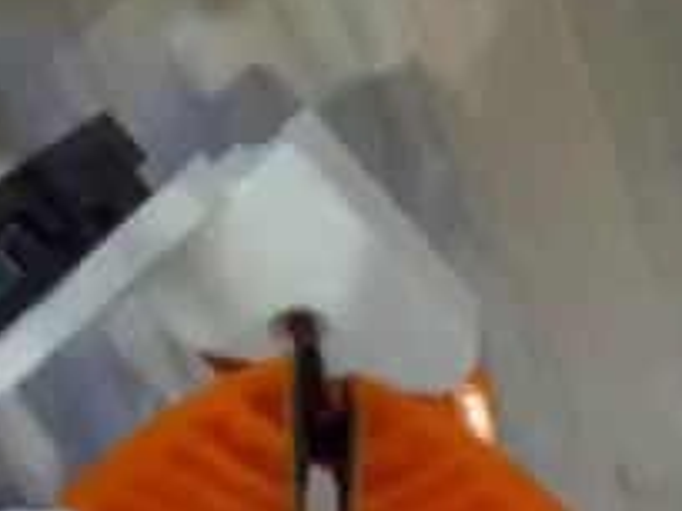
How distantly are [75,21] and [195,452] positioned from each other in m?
0.252

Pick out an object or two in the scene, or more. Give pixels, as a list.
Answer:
- thin dark screw (312, 405)

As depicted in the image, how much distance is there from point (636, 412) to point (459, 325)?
20.2 centimetres

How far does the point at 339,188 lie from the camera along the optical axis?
0.208 metres

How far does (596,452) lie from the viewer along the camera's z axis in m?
0.405

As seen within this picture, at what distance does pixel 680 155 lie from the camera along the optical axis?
14.84 inches

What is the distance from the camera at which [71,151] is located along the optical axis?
0.212 meters

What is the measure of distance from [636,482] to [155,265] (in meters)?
0.249

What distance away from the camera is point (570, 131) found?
0.380 m

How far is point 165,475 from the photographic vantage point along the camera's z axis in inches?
6.59

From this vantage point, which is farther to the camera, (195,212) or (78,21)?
(78,21)

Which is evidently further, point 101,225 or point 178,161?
point 178,161

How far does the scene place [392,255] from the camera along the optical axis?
211 millimetres

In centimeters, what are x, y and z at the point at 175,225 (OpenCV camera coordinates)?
(-2.7, -0.5, 20.0)

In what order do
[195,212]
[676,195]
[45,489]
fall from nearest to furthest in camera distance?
[195,212]
[676,195]
[45,489]

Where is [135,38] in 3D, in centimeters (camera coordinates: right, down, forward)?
(-6.5, -6.8, 39.0)

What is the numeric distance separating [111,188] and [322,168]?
0.124 feet

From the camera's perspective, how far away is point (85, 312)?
0.667ft
